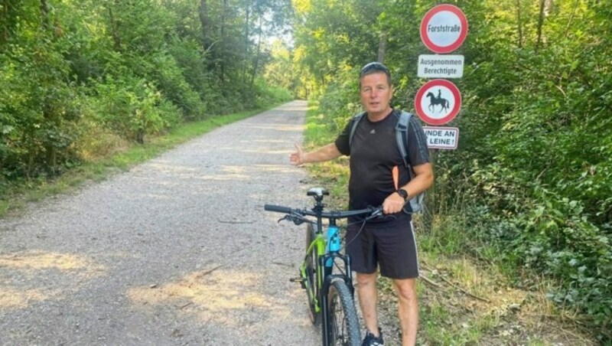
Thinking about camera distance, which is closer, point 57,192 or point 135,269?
point 135,269

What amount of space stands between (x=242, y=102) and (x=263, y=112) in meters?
2.40

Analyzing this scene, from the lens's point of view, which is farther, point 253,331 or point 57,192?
point 57,192

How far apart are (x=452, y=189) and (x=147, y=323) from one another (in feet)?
14.4

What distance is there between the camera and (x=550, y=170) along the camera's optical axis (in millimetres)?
5047

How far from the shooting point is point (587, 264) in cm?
379

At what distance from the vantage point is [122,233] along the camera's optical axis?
19.1ft

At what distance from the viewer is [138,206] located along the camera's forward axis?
280 inches

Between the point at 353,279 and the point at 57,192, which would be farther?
the point at 57,192

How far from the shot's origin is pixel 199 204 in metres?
7.32

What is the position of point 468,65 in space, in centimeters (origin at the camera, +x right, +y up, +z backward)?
(250, 165, -662)

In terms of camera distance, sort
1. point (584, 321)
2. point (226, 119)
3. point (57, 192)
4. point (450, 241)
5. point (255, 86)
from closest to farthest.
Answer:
point (584, 321)
point (450, 241)
point (57, 192)
point (226, 119)
point (255, 86)

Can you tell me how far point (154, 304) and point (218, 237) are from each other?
1.86 meters

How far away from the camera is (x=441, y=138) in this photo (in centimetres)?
495

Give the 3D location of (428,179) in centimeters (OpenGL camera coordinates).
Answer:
(75, -4, -263)

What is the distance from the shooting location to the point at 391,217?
2744mm

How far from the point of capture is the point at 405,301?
2854mm

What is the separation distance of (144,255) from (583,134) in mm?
5190

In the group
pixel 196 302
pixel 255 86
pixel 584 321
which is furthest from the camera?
pixel 255 86

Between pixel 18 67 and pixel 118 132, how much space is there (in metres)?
4.86

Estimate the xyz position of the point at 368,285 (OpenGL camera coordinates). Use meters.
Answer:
(0.44, -0.79, -3.03)

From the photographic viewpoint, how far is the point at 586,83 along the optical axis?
5414 mm

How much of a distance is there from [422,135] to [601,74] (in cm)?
381
